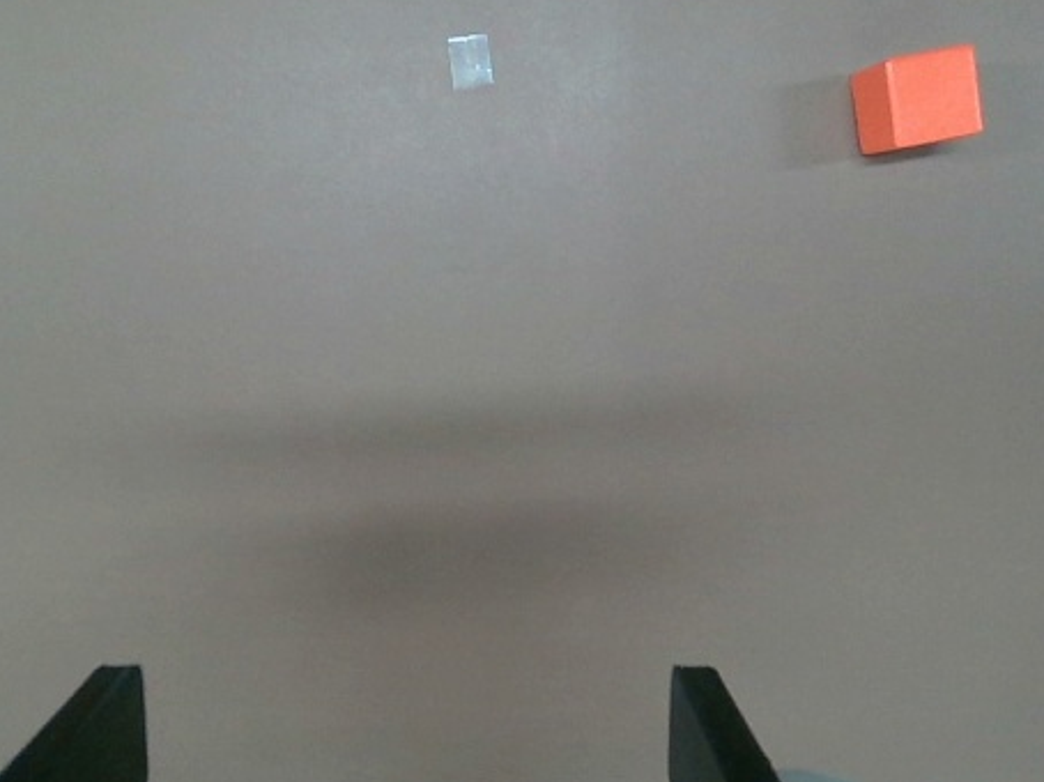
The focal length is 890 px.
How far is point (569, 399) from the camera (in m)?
0.56
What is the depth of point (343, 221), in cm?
54.4
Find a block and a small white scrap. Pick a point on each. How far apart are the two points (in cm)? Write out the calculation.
Block: at (911, 97), depth ≈ 49.4 cm
Small white scrap: at (472, 72), depth ≈ 53.2 cm
Offset across the image ≈ 24.6 cm
Depth offset = 53.2 − 49.4 = 3.8 cm
Distance = √(offset across the image² + depth offset²) = √(24.6² + 3.8²) = 24.9 cm
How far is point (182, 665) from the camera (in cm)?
58.3
